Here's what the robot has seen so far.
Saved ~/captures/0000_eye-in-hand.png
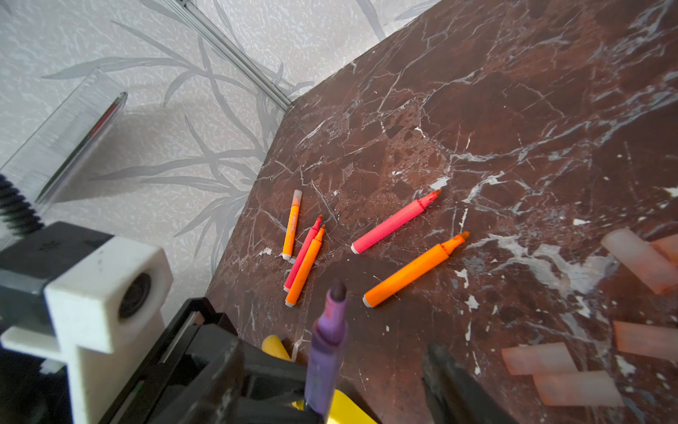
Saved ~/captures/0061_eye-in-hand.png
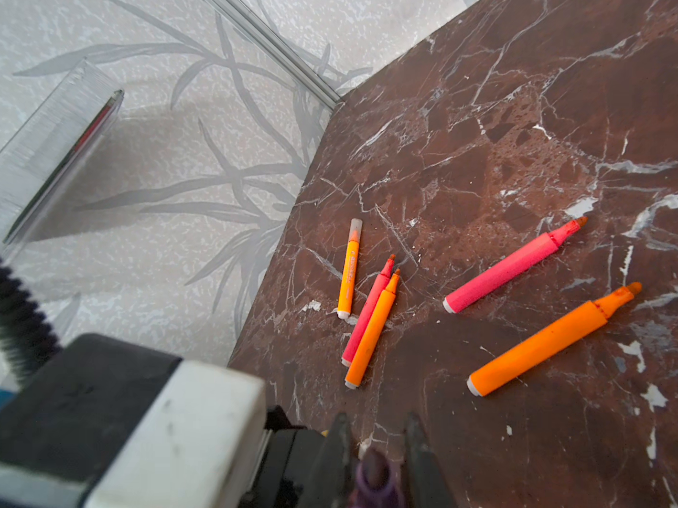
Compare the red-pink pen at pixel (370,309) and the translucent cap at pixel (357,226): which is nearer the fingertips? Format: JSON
{"result": "red-pink pen"}
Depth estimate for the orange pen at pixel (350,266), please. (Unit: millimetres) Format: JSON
{"result_mm": 412}
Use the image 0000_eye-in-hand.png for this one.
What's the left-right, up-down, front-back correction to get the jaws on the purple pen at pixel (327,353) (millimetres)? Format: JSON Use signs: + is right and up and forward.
{"right_mm": 0, "up_mm": -5, "forward_mm": 2}
